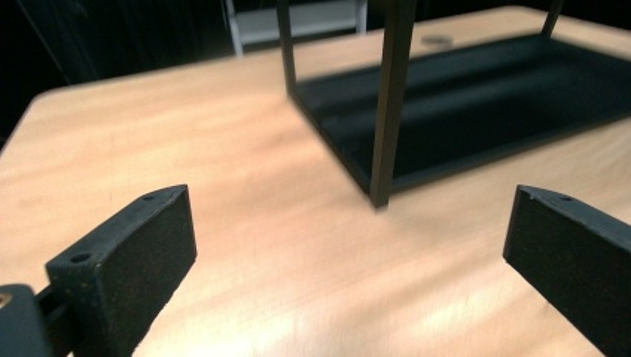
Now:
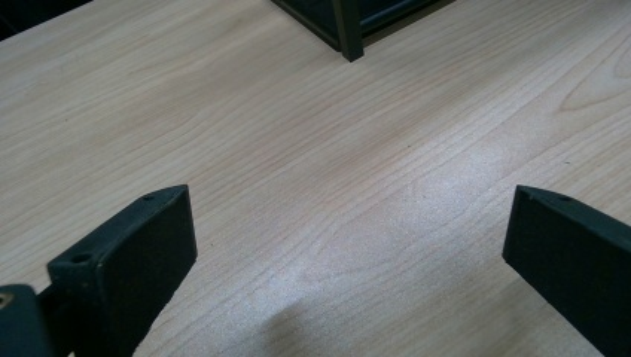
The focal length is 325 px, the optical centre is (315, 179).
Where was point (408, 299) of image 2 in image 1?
out of view
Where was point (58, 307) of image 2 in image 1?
on the gripper
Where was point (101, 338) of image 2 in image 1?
on the gripper
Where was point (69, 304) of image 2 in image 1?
on the gripper
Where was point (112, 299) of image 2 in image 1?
on the gripper
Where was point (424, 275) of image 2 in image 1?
out of view
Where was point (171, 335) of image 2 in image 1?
out of view
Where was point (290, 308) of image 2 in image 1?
out of view
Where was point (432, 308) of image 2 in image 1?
out of view
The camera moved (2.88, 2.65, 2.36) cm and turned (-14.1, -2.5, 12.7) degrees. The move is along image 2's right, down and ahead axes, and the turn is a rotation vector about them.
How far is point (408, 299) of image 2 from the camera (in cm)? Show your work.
In image 1: out of view, so can't triangulate
Estimated depth ≈ 11.4 cm
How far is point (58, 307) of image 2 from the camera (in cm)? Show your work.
In image 1: it moves with the camera, so can't triangulate
Estimated depth ≈ 6.0 cm
